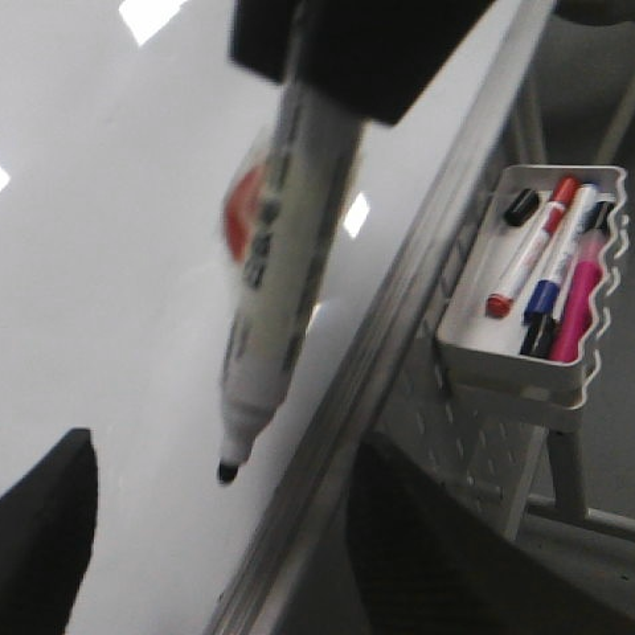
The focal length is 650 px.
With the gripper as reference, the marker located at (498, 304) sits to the right.
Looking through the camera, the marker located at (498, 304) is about 18.0 inches away.
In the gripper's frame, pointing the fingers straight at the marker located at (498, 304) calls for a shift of 7.7 inches right and 3.8 inches down.
